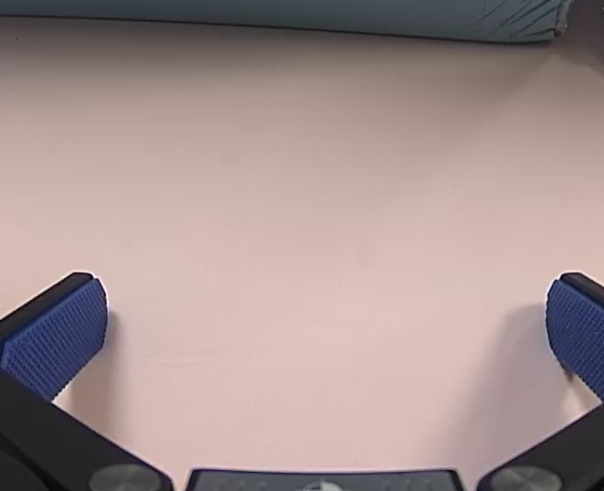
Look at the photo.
- Where along the depth axis is the spot at pixel [270, 17], counting from the camera?
- 24 centimeters
- Camera distance of the spot at pixel [579, 108]?
- 21 centimeters
- Of the spot at pixel [173, 197] and the spot at pixel [340, 306], which has the smaller depth?
- the spot at pixel [340, 306]
- Please determine how far apart the spot at pixel [579, 108] and the spot at pixel [120, 261] are.
- 15 centimeters
- Farther one, the spot at pixel [142, 426] or the spot at pixel [120, 261]?
- the spot at pixel [120, 261]
